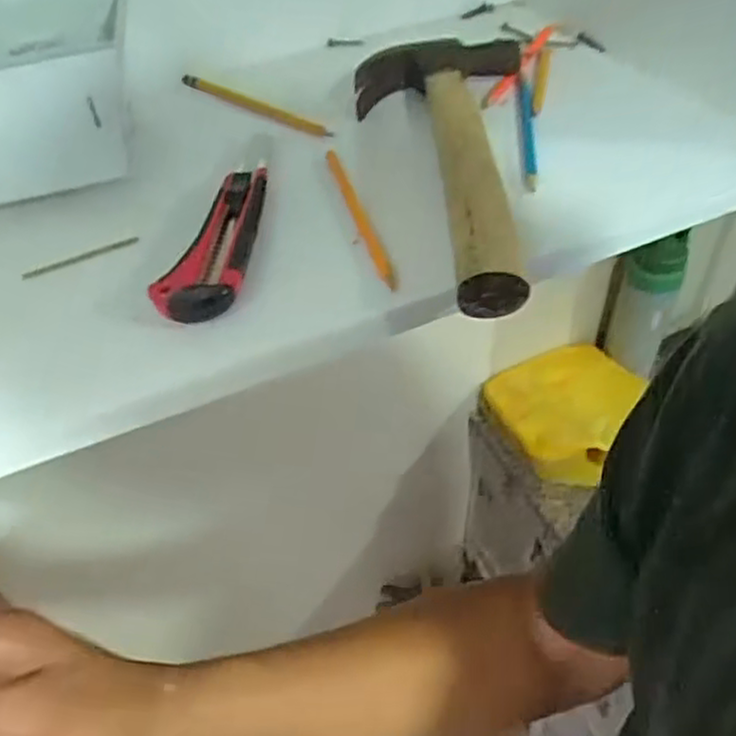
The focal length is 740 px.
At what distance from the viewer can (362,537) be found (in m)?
1.296

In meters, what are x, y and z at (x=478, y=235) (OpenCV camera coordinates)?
(0.058, -0.070, 0.392)

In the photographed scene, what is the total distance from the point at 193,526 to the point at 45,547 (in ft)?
0.676

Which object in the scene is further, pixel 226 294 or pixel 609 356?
pixel 609 356

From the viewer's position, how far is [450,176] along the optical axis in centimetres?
42.3

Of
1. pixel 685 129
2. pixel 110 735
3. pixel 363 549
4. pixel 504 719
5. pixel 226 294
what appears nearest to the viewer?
pixel 110 735

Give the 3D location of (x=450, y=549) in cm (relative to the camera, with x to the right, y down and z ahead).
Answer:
(15.5, 34.3, 140.3)

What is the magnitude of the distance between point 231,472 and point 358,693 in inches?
26.91

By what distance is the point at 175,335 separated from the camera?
1.299 feet

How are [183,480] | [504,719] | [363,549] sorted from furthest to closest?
[363,549] → [183,480] → [504,719]

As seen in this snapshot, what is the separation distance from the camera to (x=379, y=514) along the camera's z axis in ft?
4.199

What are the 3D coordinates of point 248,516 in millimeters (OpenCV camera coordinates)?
(-183, 228, 1141)

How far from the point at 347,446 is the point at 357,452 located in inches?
1.16

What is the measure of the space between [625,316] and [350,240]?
72.0 centimetres

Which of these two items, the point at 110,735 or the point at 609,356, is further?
the point at 609,356

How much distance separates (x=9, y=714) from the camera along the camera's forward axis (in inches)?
12.38

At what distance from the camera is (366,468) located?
1.195 m

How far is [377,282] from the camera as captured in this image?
42.1 centimetres

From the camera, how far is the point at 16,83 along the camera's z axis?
41.8cm

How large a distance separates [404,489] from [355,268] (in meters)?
0.880

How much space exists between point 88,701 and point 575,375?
2.891 feet

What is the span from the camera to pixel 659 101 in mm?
558

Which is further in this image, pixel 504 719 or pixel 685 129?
pixel 685 129
